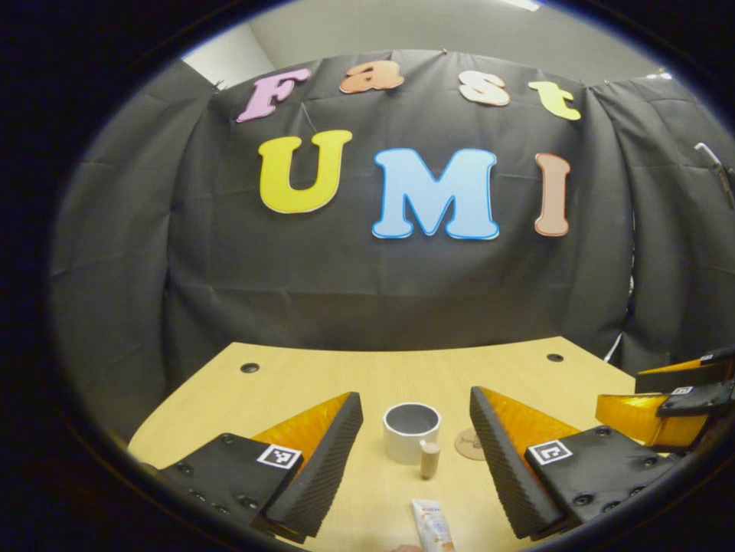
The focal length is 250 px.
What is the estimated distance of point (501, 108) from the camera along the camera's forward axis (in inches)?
21.30

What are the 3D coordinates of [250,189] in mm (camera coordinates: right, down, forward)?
(-401, -320, 706)

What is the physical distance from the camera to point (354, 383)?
48.0 centimetres

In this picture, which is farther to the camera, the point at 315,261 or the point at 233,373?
the point at 315,261

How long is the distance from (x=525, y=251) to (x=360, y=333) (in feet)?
1.889

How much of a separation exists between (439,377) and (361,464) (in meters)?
0.305

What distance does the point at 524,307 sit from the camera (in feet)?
2.098

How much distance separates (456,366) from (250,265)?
69.2 centimetres

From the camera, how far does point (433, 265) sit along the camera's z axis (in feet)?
2.198

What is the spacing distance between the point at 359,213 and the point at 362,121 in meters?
0.346

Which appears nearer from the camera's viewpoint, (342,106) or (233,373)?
(233,373)

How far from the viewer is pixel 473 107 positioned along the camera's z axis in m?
0.569

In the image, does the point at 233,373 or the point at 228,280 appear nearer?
the point at 233,373

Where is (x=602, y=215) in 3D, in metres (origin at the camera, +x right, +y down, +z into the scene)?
(0.754, -0.247, 0.506)

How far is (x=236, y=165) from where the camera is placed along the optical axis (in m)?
0.702

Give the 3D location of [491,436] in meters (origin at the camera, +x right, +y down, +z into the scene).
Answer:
(0.048, 0.078, 0.073)

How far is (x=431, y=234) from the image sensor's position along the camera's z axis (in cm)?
64.5

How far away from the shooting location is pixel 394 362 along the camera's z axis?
57.8cm

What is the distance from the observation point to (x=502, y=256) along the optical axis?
64.1 centimetres

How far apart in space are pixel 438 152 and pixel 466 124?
0.549ft

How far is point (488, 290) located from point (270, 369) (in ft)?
2.111
